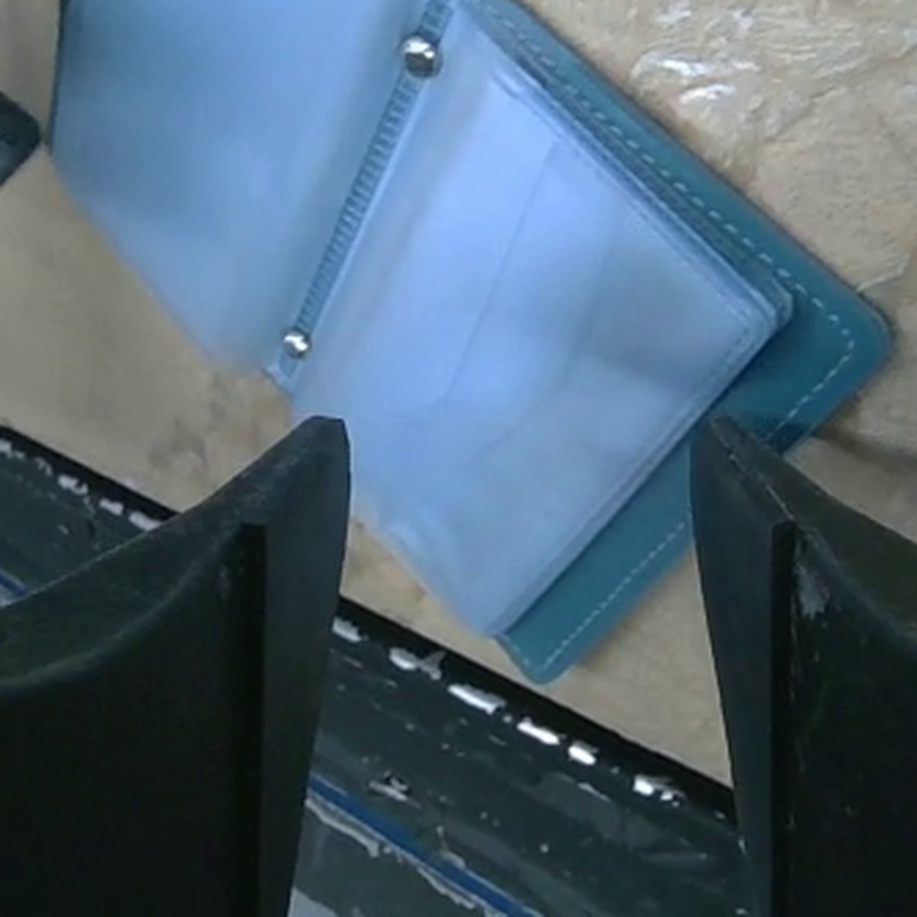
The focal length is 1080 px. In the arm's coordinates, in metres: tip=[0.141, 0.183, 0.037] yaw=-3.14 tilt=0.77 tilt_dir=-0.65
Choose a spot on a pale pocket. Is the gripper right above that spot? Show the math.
Pale pocket: pixel (551, 351)
Spot straight below the gripper: (592, 387)
Gap right in the image ≈ -0.007 m
Gap up in the image ≈ 0.004 m
Image right, in the arm's axes = (cos(yaw), sin(yaw)) = (cos(-3.14), sin(-3.14)) = (-1.000, -0.002)
Image up, in the arm's axes = (-sin(yaw), cos(yaw)) = (0.002, -1.000)
Move = gap right × image right + gap up × image up = -0.007 × (-1.000, -0.002) + 0.004 × (0.002, -1.000) = (0.007, -0.004) m
New position = tip + move = (0.141, 0.183) + (0.007, -0.004) = (0.148, 0.179) m
Distance to move = √(0.007² + (-0.004)²) = 0.008 m
Lined up (within 0.02 m)? 0.008 < 0.02, so yes
